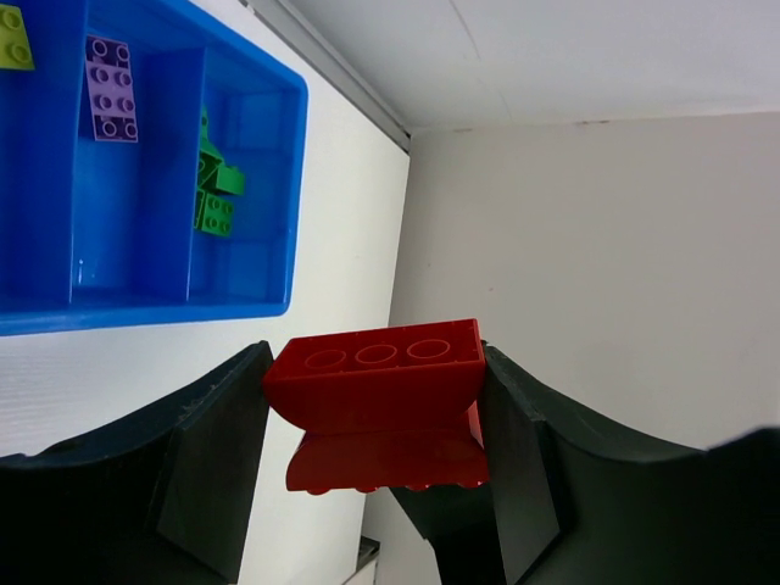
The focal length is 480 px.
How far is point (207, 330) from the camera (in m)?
0.438
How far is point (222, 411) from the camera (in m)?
0.103
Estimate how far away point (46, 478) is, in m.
0.051
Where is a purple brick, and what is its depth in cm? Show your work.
Position in the image: (110, 78)
Endpoints: (105, 39), (115, 141)
Size in the image = sqrt((115 - 105)^2 + (141 - 39)^2) = 102 px
Actual size: about 6.3 cm
Distance from the camera = focal length * actual size / size in the image = 480 * 6.3 / 102 = 29.6 cm
